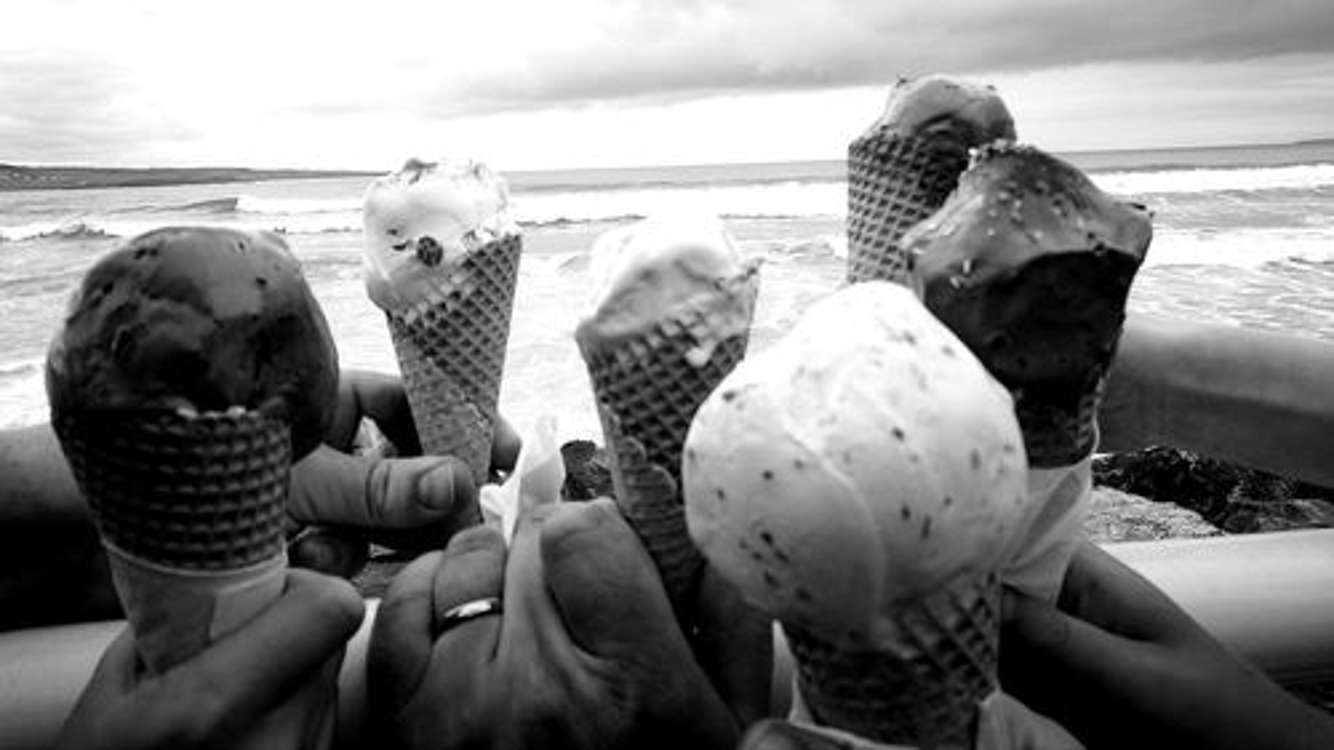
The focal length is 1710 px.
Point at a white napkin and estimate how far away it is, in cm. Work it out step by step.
Location: (526, 479)
Edges: (494, 527), (553, 417)
Size in pixels = sqrt((553 - 494)^2 + (527 - 417)^2) = 125 px
Real size ≈ 4.0 cm
Depth = focal length * real size / size in pixels = 1710 * 4.0 / 125 = 54.7 cm
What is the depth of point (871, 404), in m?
0.380
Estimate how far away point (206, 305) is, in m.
0.424
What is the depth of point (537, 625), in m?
0.458
